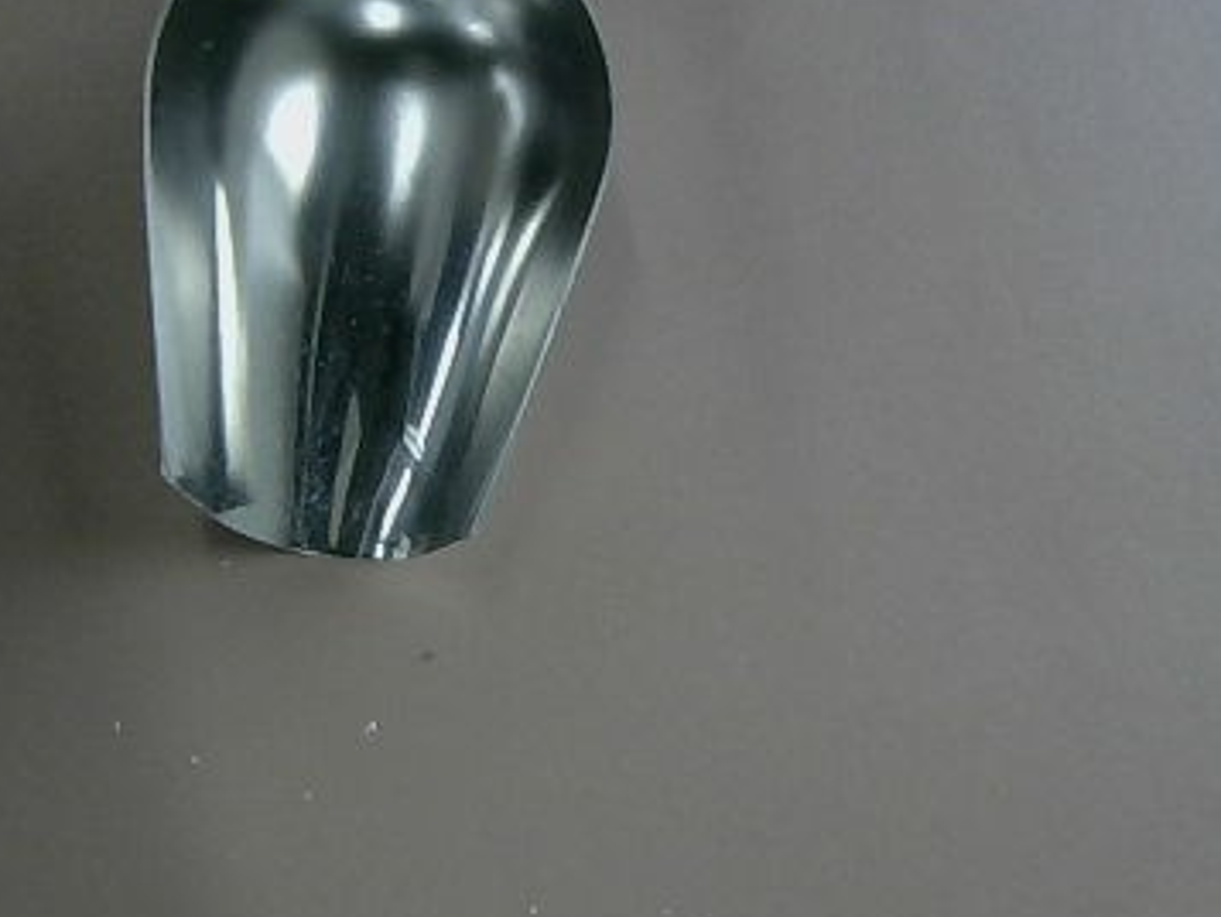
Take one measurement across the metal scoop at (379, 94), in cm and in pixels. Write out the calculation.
Actual size ≈ 9.6 cm
Edge pixels: (145, 94), (610, 94)
Size in the image = 610 - 145 = 465 px
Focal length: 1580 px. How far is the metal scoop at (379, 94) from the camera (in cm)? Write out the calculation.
Depth = focal length × actual size / size in the image = 1580 × 9.6 / 465 = 32.6 cm
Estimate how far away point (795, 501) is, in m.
0.382
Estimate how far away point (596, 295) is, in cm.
37.9
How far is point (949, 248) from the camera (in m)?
0.390
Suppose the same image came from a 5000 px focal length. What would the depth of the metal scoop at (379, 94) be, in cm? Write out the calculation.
Depth = focal length × actual size / size in the image = 5000 × 9.6 / 465 = 103.2 cm
